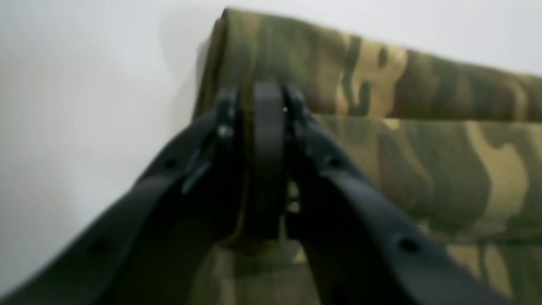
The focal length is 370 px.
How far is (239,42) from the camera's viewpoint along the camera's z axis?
0.497 feet

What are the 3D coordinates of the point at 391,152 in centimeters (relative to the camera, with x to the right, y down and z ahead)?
(5.1, 0.0, 15.8)

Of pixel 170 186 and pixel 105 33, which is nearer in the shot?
pixel 170 186

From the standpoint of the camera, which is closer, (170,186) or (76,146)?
(170,186)

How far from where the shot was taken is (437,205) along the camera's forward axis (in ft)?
0.521

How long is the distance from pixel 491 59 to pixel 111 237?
202mm

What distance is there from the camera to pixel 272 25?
0.156 meters

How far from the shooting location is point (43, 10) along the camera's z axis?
16.9cm

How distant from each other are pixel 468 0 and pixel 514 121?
0.070m

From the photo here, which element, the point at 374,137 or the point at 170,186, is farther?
the point at 374,137

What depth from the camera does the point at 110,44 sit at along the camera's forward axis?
0.556 ft

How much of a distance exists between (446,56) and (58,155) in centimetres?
19.3

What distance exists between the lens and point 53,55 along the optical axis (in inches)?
6.49

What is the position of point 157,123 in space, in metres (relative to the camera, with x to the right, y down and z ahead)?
(-0.052, -0.013, 0.165)

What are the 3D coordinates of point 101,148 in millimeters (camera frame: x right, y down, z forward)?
(-75, -2, 160)

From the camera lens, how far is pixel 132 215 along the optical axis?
0.068m

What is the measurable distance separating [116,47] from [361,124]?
12.0 cm

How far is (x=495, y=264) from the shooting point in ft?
0.561

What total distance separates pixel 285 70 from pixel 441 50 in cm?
9.0

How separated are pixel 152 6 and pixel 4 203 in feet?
0.365

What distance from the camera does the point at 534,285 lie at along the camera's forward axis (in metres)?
0.172
